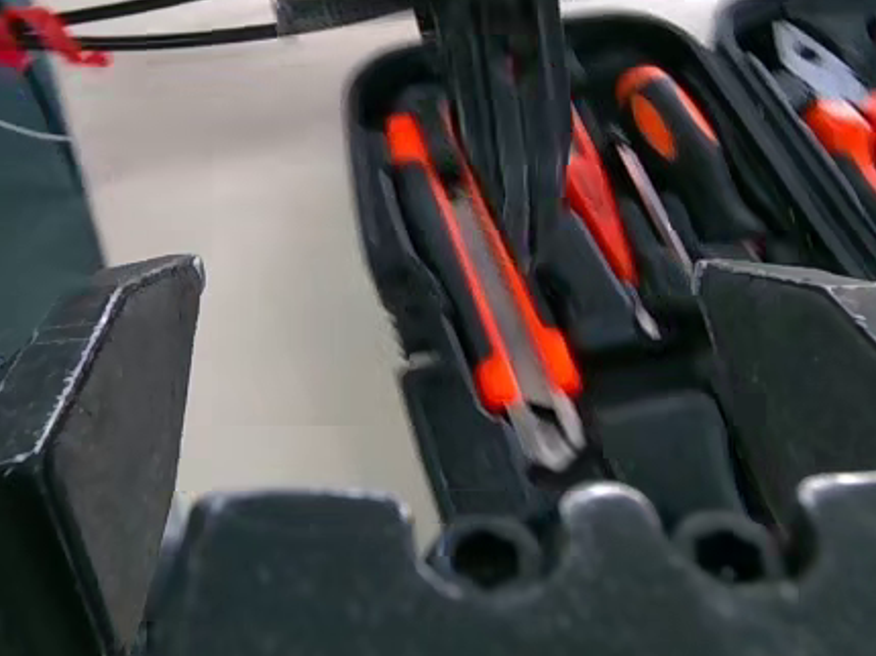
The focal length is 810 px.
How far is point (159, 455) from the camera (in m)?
0.080
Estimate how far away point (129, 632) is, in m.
0.067
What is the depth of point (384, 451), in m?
0.232
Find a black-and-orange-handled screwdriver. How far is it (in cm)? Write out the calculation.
Location: (677, 141)
Edges: (658, 177), (718, 139)
Apparent span = sqrt((718 - 658)**2 + (177 - 139)**2) = 71 px
Actual span ~ 2.3 cm
Distance from the camera = focal length * actual span / apparent span = 810 * 2.3 / 71 = 26.2 cm
